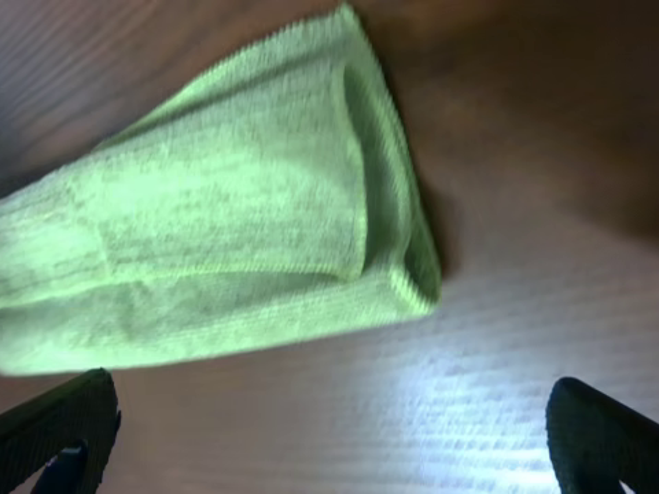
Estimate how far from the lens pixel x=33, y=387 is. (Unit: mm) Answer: Roughly 309 mm.
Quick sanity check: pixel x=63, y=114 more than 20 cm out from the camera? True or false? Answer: True.
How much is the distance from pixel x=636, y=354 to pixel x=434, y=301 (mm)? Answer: Roughly 61 mm.
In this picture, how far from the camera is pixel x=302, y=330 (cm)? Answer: Roughly 16.5 cm.
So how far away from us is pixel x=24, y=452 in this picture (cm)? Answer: Roughly 6.8 cm.
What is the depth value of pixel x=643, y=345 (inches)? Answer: Roughly 5.2 in.
